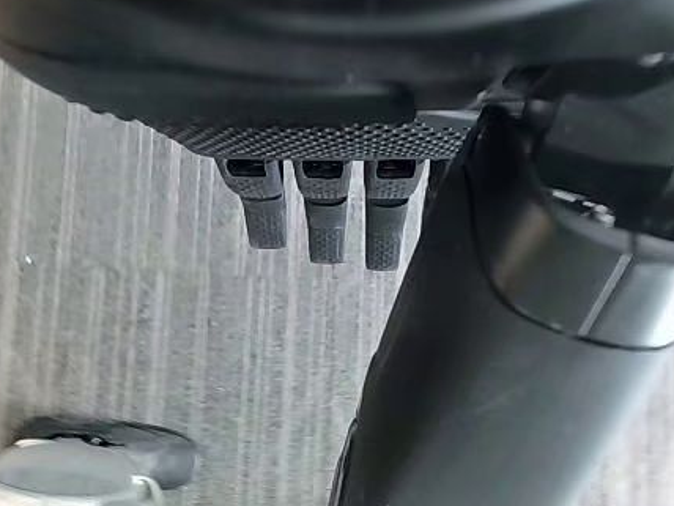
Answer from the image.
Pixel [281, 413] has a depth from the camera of 57 cm.
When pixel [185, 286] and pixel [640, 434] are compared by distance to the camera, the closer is pixel [185, 286].
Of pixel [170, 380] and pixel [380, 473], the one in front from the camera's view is pixel [380, 473].
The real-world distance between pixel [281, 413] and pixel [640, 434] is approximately 58 cm.
